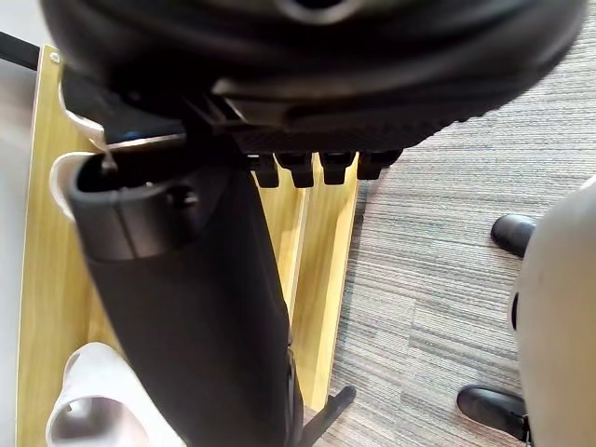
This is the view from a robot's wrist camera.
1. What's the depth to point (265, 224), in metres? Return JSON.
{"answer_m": 0.065}
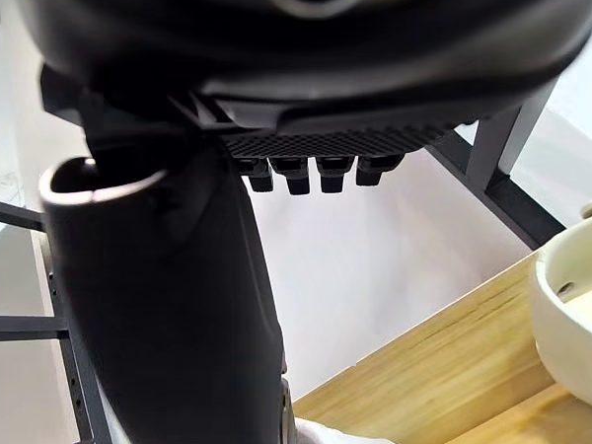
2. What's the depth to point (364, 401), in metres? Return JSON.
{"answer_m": 0.205}
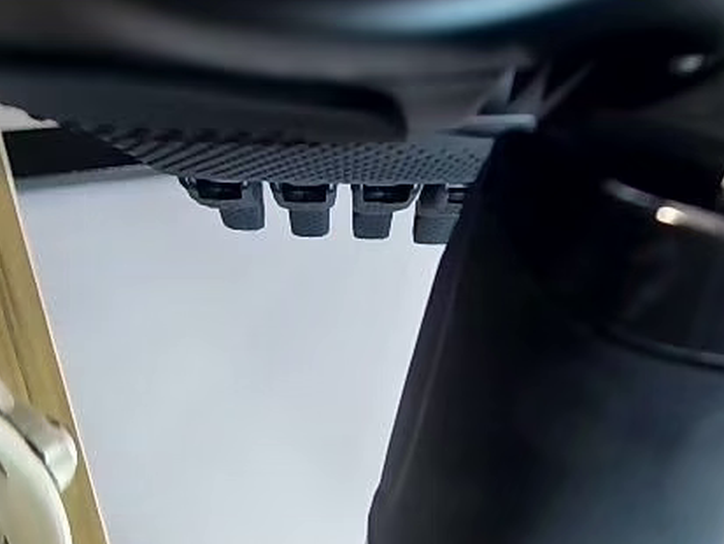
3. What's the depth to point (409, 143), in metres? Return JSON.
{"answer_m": 0.067}
